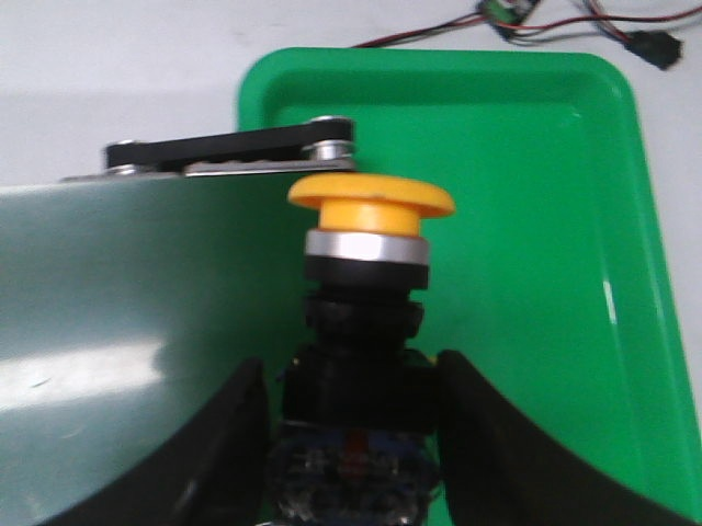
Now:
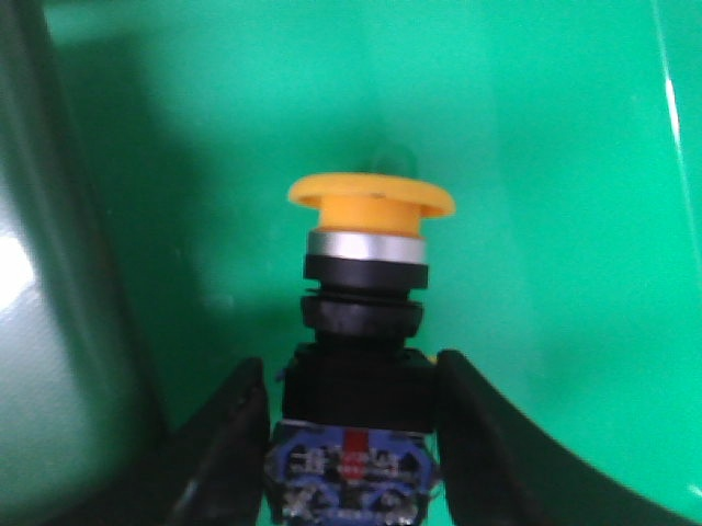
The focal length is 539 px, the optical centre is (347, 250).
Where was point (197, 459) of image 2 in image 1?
on the gripper
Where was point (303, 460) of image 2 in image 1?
moved
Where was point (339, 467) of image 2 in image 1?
moved
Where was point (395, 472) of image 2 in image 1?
moved
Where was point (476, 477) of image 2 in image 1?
on the gripper
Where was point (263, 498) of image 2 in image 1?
on the gripper
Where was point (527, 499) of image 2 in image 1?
on the gripper
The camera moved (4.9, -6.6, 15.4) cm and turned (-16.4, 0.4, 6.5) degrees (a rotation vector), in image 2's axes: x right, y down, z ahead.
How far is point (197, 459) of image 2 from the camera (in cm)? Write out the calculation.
Same point in image 1: it moves with the camera, so can't triangulate
Depth ≈ 7.6 cm
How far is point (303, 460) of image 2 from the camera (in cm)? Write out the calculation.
Same point in image 1: it moved, so can't triangulate
Depth ≈ 10.0 cm
